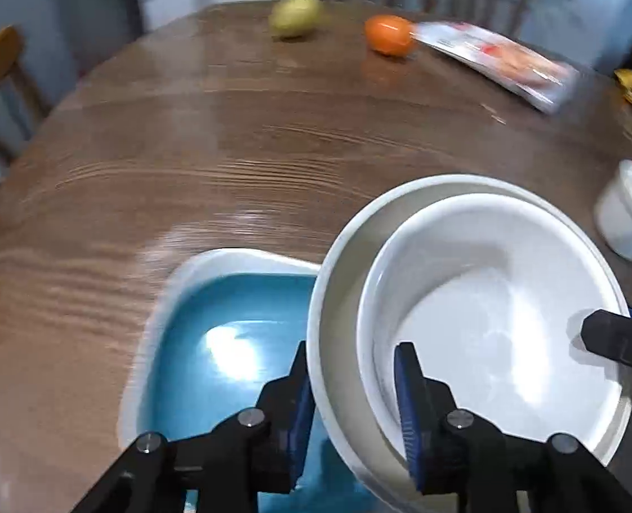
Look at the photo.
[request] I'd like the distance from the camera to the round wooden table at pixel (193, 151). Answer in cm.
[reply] 28.1 cm.
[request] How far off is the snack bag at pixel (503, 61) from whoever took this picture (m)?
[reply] 0.331 m.
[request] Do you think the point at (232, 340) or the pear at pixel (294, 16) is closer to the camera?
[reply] The point at (232, 340).
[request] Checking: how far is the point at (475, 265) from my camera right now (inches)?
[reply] 5.7 in.
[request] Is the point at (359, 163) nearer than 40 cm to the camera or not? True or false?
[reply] True.
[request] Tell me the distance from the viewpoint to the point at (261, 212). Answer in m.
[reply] 0.248 m.
